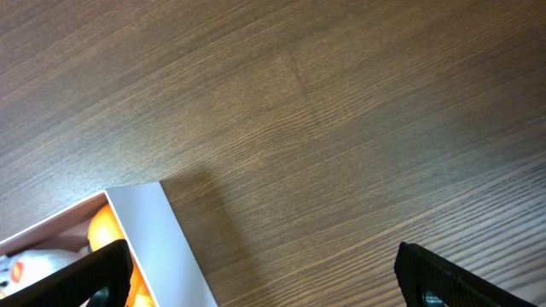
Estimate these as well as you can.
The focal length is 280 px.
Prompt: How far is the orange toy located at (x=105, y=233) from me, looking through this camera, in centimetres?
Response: 25.3

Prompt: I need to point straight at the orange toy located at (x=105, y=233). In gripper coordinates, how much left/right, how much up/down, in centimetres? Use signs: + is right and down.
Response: (-15.3, 10.2)

